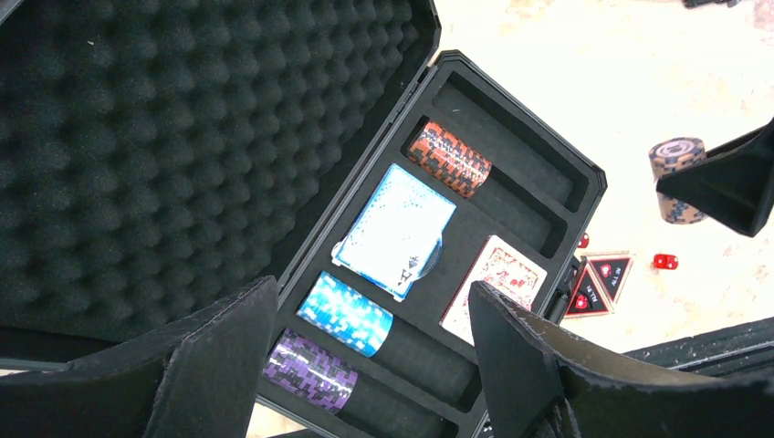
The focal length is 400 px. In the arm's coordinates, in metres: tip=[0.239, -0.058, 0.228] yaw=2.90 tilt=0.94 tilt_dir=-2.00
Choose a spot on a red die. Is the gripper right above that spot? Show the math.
Red die: pixel (664, 260)
Going straight down, the gripper lands at: (326, 267)
Error right in the image ~ 0.396 m
Error up in the image ~ 0.006 m
Image right, in the arm's axes = (cos(yaw), sin(yaw)) = (cos(2.90), sin(2.90)) = (-0.971, 0.239)
Image up, in the arm's axes = (-sin(yaw), cos(yaw)) = (-0.239, -0.971)
Move = error right * image right + error up * image up = 0.396 * (-0.971, 0.239) + 0.006 * (-0.239, -0.971) = (-0.386, 0.089) m
New position = tip + move = (0.239, -0.058) + (-0.386, 0.089) = (-0.147, 0.031) m
Distance to move = sqrt((-0.386)**2 + 0.089**2) = 0.396 m
Lined up (within 0.02 m)? 0.396 >= 0.02, so no
